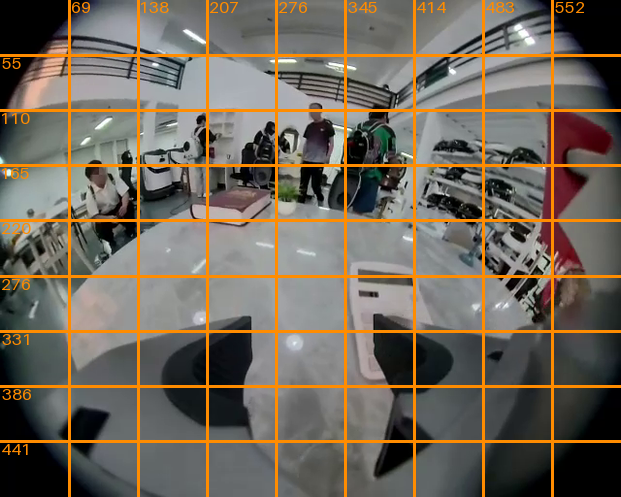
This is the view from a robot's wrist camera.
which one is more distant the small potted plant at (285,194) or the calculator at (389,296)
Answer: the small potted plant
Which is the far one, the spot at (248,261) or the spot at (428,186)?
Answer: the spot at (428,186)
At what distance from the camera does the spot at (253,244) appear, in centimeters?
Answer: 28.6 centimetres
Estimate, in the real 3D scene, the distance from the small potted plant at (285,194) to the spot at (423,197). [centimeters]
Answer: 283.6 centimetres
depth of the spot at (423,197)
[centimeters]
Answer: 220.6 centimetres
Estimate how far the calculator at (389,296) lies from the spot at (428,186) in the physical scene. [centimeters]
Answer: 301.6 centimetres
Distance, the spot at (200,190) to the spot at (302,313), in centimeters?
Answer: 383.4 centimetres
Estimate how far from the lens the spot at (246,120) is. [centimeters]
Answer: 242.3 centimetres
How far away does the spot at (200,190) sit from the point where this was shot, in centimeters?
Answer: 270.4 centimetres
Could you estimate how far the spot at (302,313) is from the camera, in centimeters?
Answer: 17.7 centimetres
